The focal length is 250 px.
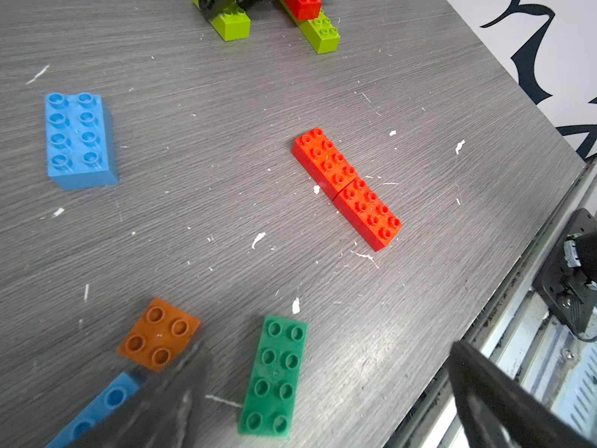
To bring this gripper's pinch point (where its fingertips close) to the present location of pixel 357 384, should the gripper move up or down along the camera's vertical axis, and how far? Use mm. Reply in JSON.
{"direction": "down", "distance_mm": 71}

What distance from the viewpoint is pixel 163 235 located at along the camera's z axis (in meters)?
0.202

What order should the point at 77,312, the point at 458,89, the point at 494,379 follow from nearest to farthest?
the point at 494,379
the point at 77,312
the point at 458,89

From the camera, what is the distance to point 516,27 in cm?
47.1

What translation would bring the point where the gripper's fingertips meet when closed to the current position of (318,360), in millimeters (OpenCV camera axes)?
(6, 52, 100)

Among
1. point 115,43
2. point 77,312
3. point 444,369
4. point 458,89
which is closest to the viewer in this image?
point 77,312

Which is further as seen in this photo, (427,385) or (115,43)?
(115,43)

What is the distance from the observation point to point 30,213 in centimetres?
18.8

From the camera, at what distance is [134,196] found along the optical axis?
207 mm

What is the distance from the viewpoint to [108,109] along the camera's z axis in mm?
222

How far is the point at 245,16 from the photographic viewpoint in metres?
0.280

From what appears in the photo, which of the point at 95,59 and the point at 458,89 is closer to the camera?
the point at 95,59

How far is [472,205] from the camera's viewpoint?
11.84 inches

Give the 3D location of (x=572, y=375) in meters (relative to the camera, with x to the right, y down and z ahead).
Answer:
(0.294, 0.152, 0.243)

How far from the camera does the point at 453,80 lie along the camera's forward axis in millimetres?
394

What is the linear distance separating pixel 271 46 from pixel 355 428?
1.224 ft

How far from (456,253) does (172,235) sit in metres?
0.284

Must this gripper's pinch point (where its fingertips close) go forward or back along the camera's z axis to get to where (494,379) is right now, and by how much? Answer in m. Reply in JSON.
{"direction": "back", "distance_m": 0.028}

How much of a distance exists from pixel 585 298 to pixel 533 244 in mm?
78

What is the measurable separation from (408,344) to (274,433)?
0.424ft

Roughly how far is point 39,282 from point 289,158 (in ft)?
0.646

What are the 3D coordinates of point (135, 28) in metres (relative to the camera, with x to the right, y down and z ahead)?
(-0.162, -0.184, 0.263)

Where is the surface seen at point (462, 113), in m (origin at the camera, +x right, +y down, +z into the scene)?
(0.261, -0.164, 0.367)

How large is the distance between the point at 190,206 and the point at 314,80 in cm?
20.8

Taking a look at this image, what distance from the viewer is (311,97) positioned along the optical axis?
29.4 centimetres

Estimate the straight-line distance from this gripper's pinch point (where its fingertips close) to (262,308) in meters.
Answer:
0.111
